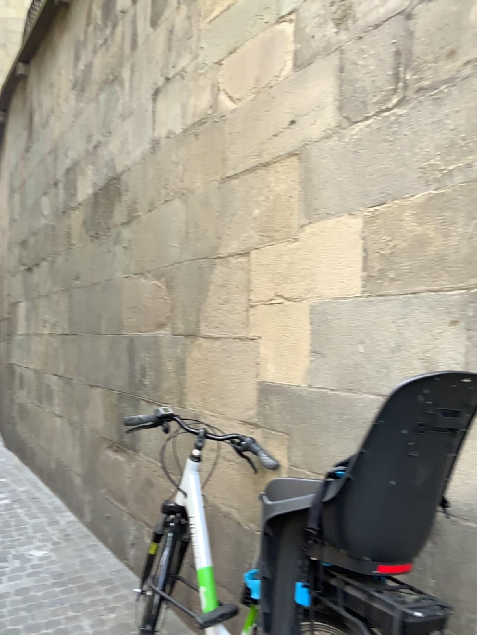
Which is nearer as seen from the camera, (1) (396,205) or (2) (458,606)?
(2) (458,606)

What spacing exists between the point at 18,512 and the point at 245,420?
305 cm

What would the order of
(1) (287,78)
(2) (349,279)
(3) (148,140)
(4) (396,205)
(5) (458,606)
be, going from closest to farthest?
1. (5) (458,606)
2. (4) (396,205)
3. (2) (349,279)
4. (1) (287,78)
5. (3) (148,140)

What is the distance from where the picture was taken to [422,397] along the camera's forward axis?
133cm

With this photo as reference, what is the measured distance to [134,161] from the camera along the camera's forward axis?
3666 millimetres

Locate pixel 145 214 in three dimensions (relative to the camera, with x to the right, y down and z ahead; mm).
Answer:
(-520, -576, 3511)

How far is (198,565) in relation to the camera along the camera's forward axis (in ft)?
7.16

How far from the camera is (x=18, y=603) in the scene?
3.14 metres

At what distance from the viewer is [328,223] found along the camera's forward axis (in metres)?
2.09

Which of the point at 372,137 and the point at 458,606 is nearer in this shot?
the point at 458,606

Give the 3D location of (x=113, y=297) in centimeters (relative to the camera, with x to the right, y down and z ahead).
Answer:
(-80, -13, 397)

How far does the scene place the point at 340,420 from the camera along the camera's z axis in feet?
6.60

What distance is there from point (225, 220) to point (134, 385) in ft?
4.52

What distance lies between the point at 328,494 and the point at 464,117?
3.32 feet

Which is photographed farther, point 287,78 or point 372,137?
point 287,78

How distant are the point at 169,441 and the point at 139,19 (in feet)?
7.87

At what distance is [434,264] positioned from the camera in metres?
1.70

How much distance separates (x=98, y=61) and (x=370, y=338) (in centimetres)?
345

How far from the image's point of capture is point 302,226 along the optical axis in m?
2.22

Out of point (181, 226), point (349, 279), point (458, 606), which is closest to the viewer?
point (458, 606)

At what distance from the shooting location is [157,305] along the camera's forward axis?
3.27 meters

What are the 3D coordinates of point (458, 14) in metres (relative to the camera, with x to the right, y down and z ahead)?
(0.57, -0.79, 1.67)

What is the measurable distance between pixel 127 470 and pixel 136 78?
7.46ft
